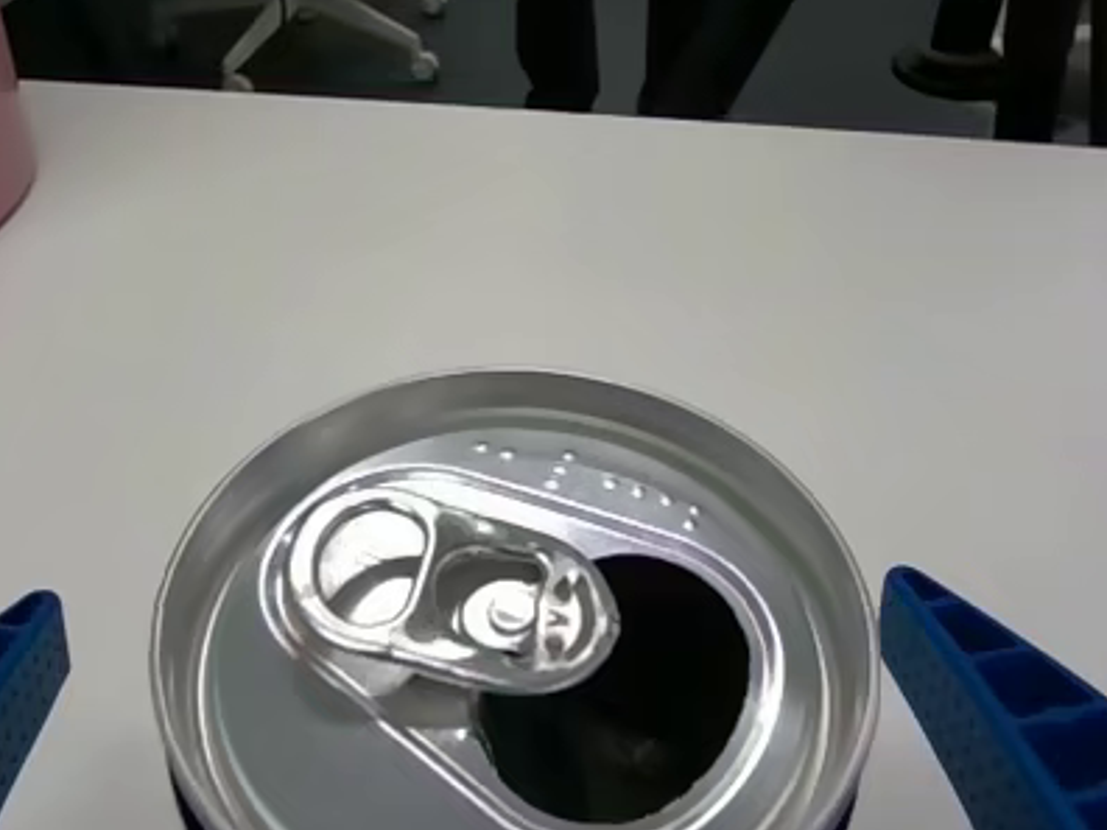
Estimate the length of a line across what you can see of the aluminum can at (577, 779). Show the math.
Actual span: about 4.4 cm
Edge pixels: (174, 779), (856, 779)
Span in pixels = 856 - 174 = 682 px
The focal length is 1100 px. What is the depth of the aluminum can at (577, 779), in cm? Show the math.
Distance = focal length * actual span / span in pixels = 1100 * 4.4 / 682 = 7.1 cm
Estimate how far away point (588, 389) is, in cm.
10.3
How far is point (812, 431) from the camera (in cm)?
24.5
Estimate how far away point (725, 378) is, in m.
0.26
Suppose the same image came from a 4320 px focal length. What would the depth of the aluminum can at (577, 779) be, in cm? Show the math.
Distance = focal length * actual span / span in pixels = 4320 * 4.4 / 682 = 27.9 cm
